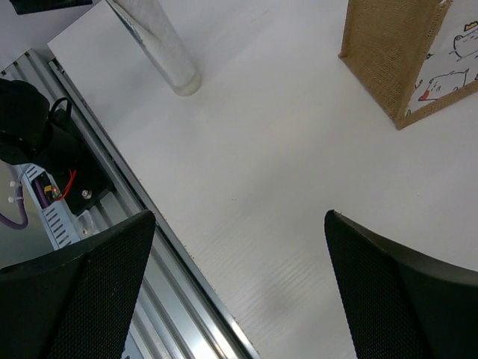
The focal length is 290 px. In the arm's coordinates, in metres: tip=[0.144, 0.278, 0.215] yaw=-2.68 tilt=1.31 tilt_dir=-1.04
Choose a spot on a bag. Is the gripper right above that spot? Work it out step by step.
Bag: pixel (388, 52)
Spot straight below the gripper: (287, 266)
Error right in the image ≈ 0.133 m
Error up in the image ≈ 0.214 m
Image right, in the arm's axes = (cos(yaw), sin(yaw)) = (cos(-2.68), sin(-2.68)) = (-0.895, -0.445)
Image up, in the arm's axes = (-sin(yaw), cos(yaw)) = (0.445, -0.895)
Move = error right · image right + error up · image up = 0.133 · (-0.895, -0.445) + 0.214 · (0.445, -0.895) = (-0.024, -0.251) m
Goal = tip + move = (0.144, 0.278) + (-0.024, -0.251) = (0.120, 0.027) m
Distance to move = √((-0.024)² + (-0.251)²) = 0.252 m
Lined up (within 0.02 m)? 0.252 ≥ 0.02, so no
